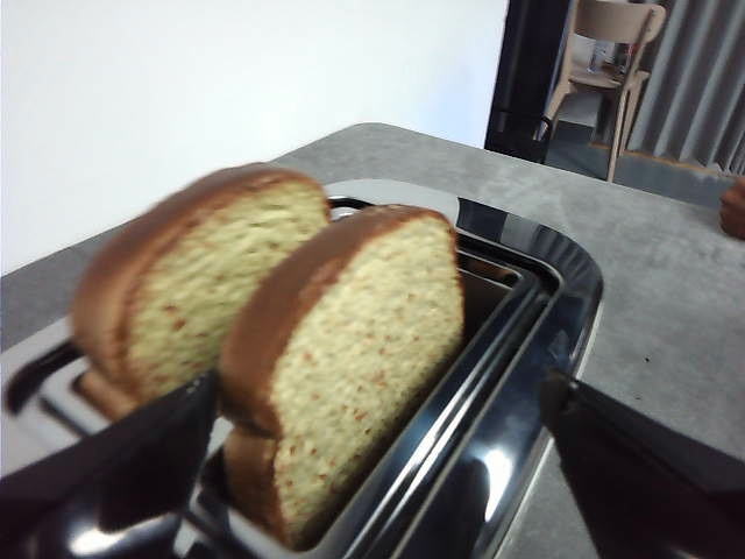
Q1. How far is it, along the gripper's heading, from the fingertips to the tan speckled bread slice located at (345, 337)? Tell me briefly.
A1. Around 1.6 centimetres to go.

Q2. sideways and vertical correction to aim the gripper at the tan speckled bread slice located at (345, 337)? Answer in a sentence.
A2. Go 1.0 centimetres left and 0.6 centimetres up.

